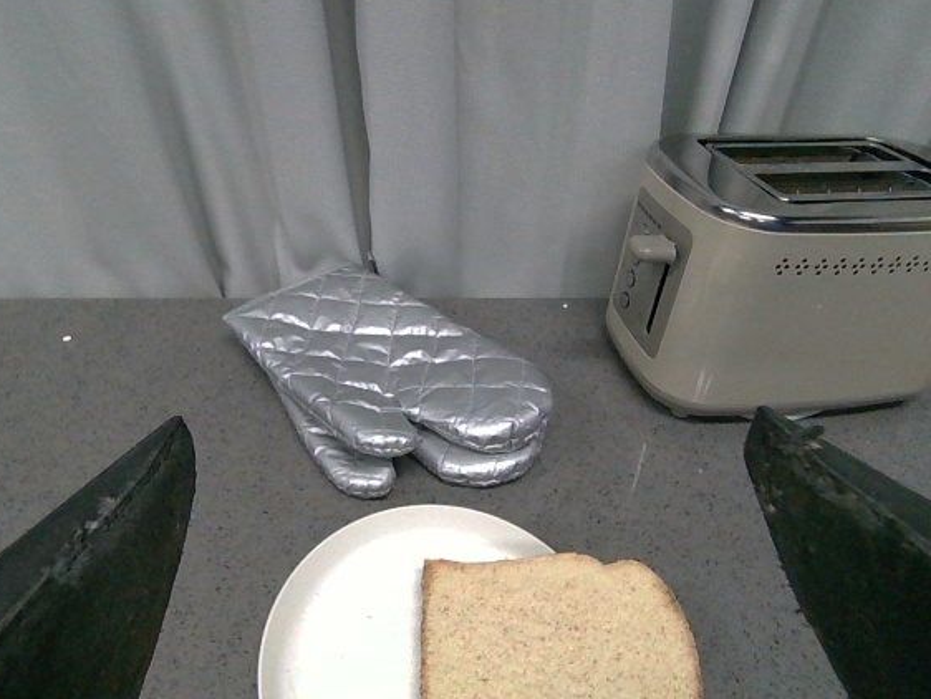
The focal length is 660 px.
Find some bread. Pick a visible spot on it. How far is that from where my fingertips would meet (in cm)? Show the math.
Where the fingertips would meet: pixel (467, 431), depth ≈ 10.2 cm
Bread: pixel (569, 625), depth ≈ 35.0 cm
Forward = object depth - fingertip depth = 35.0 - 10.2 = 24.8 cm
Right of the fingertips ≈ 8.0 cm
Down from the fingertips ≈ 14.9 cm
Total distance = √(forward² + right² + down²) = √(24.8² + 8.0² + 14.9²) = 30.0 cm
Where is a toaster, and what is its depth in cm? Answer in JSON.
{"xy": [771, 285], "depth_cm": 44.5}
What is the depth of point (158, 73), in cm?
55.5
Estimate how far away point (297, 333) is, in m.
0.56
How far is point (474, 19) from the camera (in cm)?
53.3
